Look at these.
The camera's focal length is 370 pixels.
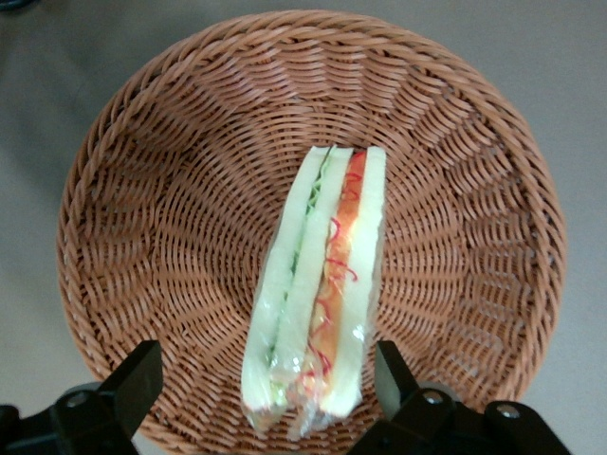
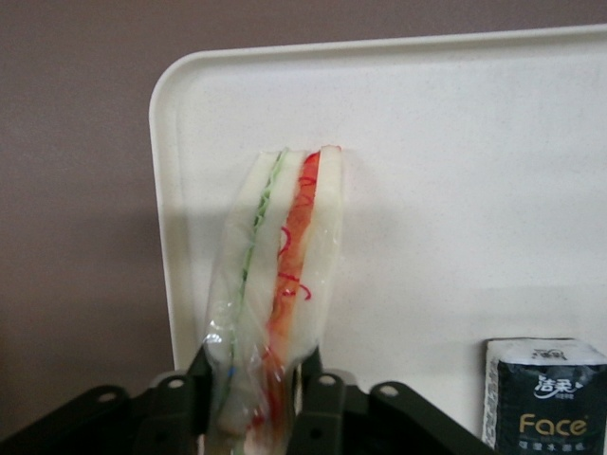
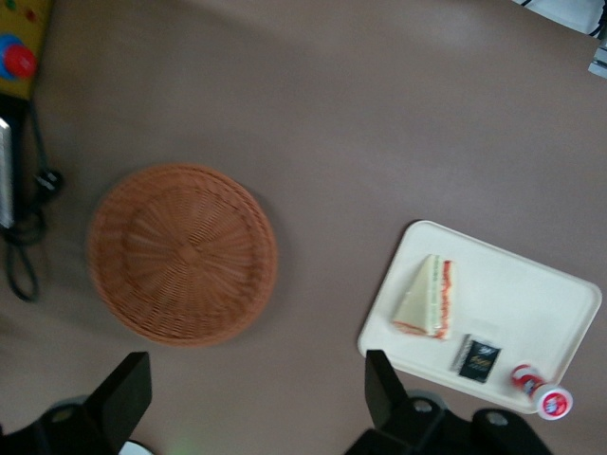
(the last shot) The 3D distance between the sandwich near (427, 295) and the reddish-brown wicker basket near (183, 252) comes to forty-two centimetres.
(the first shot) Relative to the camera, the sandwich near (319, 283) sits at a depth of seventeen centimetres.
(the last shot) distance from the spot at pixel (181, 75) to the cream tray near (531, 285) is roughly sixty-nine centimetres
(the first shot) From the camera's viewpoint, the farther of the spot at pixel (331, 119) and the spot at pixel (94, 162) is the spot at pixel (331, 119).
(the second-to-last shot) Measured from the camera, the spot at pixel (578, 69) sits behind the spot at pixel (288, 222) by three centimetres.
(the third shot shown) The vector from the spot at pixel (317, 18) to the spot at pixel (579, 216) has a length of fifty-five centimetres.
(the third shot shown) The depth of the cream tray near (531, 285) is sixty-five centimetres.
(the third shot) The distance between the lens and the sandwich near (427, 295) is sixty-four centimetres.
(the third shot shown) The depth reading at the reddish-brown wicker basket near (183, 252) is sixty-one centimetres.
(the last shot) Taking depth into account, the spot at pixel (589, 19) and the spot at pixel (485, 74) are eighteen centimetres apart.
